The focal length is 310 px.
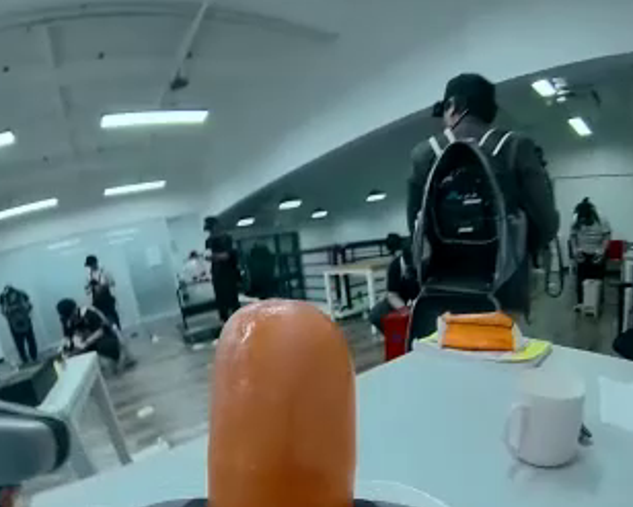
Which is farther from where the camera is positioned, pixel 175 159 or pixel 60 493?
pixel 175 159

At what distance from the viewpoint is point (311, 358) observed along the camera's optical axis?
77mm

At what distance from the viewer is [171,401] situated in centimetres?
199.2

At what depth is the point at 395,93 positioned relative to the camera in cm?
279.8

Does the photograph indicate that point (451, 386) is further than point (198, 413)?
No

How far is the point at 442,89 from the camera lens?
7.988ft

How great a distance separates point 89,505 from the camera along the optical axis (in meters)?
0.228

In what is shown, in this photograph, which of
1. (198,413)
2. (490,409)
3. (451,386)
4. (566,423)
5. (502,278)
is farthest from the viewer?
(198,413)

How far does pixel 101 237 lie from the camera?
461.9 cm

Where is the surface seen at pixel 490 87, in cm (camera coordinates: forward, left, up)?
(103.2, -59.9, 60.3)

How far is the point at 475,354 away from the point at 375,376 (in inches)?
8.21

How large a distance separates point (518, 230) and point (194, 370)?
2.692 metres

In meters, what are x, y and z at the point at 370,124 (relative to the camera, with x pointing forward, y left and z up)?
(3.054, -0.524, 1.252)

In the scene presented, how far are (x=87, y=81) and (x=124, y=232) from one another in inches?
101.45

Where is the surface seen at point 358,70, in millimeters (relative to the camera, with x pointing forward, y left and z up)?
(3110, -436, 1846)

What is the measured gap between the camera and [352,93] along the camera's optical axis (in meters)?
3.203

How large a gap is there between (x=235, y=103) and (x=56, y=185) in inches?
129.93

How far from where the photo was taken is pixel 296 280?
4.899m

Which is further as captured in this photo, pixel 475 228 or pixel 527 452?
pixel 475 228

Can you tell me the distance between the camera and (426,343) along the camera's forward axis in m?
0.643

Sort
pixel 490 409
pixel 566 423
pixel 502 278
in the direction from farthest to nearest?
pixel 502 278 → pixel 490 409 → pixel 566 423

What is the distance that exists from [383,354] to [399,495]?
240.3 cm

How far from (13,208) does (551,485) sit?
21.224ft
